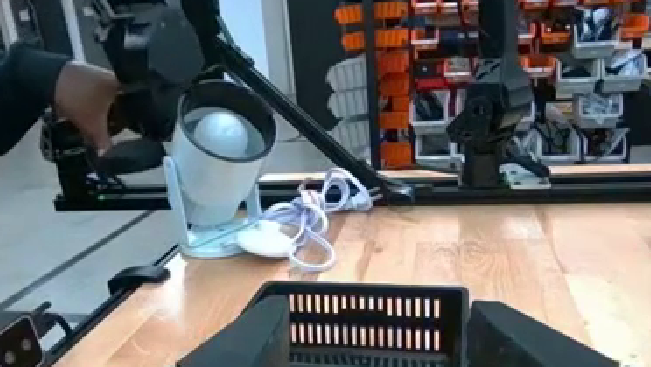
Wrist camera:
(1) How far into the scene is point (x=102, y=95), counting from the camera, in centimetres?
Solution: 50.2 centimetres
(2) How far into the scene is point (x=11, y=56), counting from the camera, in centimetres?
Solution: 51.1 centimetres
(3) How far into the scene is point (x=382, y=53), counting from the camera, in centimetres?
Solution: 274.3 centimetres
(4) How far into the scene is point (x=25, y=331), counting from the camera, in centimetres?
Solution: 41.3 centimetres
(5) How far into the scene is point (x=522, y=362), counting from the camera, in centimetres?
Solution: 8.0 centimetres
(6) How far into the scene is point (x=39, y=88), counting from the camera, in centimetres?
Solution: 50.9 centimetres
